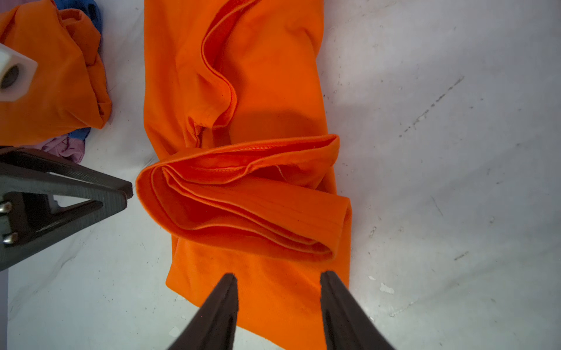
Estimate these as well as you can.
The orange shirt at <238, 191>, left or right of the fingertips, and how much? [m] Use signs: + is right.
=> -0.027
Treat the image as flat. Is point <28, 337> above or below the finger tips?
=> below
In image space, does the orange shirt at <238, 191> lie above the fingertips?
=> yes
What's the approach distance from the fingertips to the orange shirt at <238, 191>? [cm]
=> 4.9
